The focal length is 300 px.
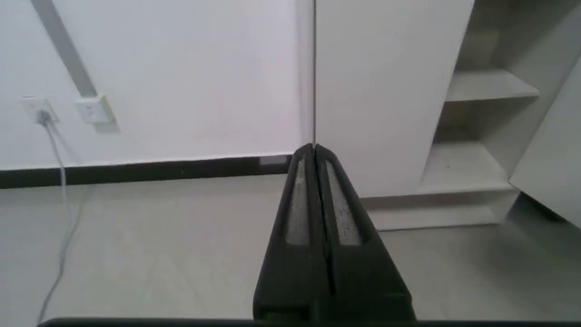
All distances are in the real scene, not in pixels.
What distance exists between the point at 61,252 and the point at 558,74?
1.150 metres

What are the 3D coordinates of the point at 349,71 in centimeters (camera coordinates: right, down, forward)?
(9.6, -15.3, 47.0)

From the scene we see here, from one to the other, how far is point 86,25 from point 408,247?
896 mm

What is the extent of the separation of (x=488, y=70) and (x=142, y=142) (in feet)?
2.946

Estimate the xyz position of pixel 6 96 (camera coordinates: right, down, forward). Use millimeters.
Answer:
(-711, -177, 734)

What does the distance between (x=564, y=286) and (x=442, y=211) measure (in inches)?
10.88

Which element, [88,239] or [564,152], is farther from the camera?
[88,239]

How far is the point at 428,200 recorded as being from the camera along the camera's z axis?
2.468 feet

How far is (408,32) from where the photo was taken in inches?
17.29

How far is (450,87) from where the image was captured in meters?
0.614

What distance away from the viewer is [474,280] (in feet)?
2.105

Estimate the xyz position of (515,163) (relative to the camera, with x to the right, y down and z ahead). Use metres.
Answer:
(0.495, -0.006, 0.635)

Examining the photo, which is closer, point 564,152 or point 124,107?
point 564,152

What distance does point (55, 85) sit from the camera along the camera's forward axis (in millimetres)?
722

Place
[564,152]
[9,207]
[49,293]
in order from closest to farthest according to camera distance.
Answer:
[564,152] < [49,293] < [9,207]

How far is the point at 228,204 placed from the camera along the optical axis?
812 mm

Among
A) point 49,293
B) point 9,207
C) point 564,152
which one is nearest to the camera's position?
point 564,152

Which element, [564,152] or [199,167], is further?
[199,167]

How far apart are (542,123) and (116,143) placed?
100.5cm

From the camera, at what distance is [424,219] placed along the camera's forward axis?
0.748 metres

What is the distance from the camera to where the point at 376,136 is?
1.808 ft

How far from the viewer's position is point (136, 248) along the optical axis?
2.398ft

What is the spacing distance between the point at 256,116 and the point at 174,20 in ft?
0.952
